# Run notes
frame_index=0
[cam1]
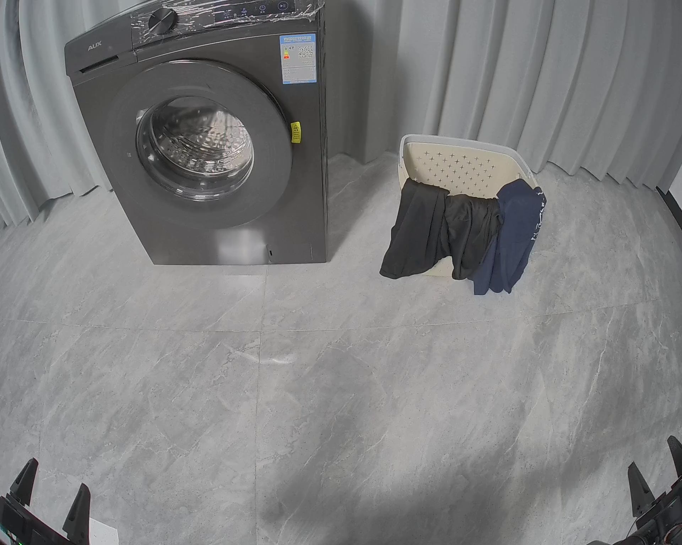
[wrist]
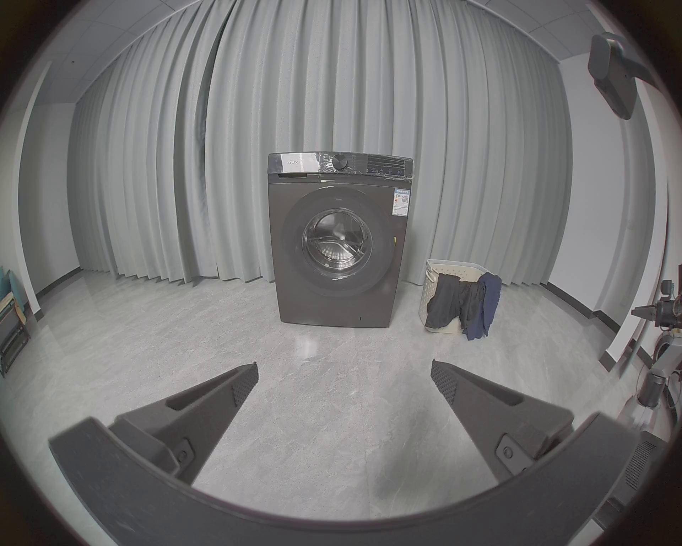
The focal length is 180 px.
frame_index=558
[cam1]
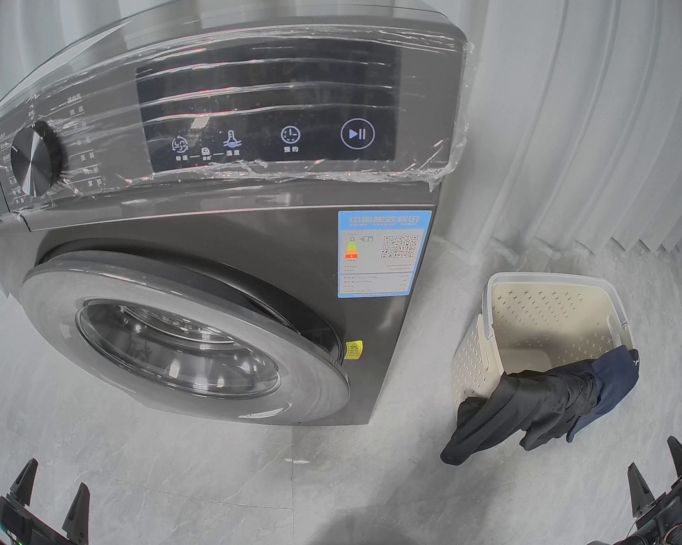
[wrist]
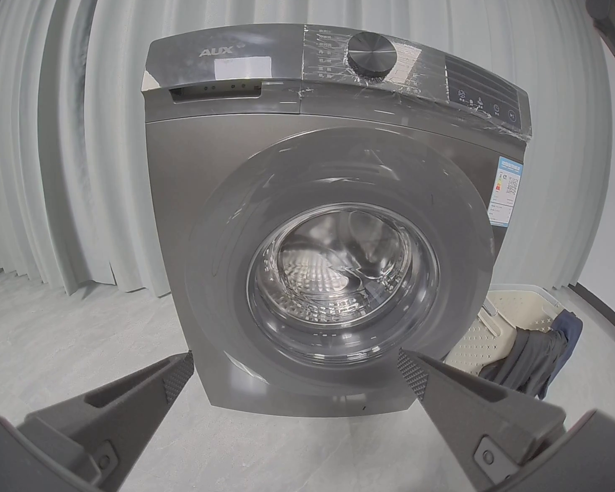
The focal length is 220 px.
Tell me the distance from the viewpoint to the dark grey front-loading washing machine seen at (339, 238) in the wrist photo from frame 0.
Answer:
roughly 30.5 in
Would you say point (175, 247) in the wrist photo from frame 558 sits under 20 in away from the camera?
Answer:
yes
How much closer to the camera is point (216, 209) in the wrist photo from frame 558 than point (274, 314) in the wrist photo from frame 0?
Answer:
31.5 in
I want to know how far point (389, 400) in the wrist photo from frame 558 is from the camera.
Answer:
roughly 19.4 in
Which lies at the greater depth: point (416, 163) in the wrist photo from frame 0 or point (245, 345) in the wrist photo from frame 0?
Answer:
point (416, 163) in the wrist photo from frame 0
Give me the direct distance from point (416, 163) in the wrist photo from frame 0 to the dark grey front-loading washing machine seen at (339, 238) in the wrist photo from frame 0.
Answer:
roughly 34.1 in
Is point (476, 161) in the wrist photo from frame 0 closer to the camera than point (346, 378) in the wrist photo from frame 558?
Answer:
no
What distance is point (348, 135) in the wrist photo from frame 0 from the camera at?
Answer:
roughly 39.8 in
